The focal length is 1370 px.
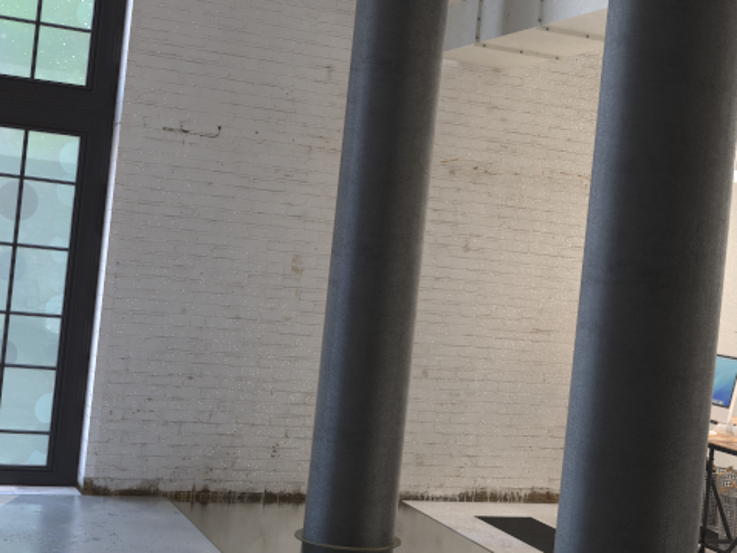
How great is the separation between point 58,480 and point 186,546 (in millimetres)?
1721

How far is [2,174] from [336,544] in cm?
312

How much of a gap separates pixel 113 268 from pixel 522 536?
3007 millimetres

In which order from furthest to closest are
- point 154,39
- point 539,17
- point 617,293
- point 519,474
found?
point 519,474
point 154,39
point 539,17
point 617,293

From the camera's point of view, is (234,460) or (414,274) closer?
(414,274)

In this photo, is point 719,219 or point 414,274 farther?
point 414,274

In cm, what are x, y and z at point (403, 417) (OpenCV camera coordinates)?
(20, 80, 787)

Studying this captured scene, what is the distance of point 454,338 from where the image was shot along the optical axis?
9.41 meters

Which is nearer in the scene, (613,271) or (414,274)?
(613,271)

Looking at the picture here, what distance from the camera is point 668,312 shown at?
478 centimetres

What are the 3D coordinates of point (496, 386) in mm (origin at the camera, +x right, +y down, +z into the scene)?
(890, 765, 9530)

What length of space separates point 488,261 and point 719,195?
4.65 meters

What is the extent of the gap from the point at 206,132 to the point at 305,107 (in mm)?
669

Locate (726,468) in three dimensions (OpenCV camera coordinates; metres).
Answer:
(2.50, 1.34, 9.43)

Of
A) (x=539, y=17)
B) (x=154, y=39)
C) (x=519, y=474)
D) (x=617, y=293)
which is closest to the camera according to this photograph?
(x=617, y=293)

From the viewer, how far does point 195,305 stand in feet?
28.9

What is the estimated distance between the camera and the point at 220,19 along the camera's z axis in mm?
8787

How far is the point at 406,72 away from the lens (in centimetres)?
770

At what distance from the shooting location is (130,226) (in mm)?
8670

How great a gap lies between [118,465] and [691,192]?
16.3 feet

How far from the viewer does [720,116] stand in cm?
482

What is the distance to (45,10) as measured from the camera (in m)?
8.76

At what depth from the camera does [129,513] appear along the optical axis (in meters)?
8.19
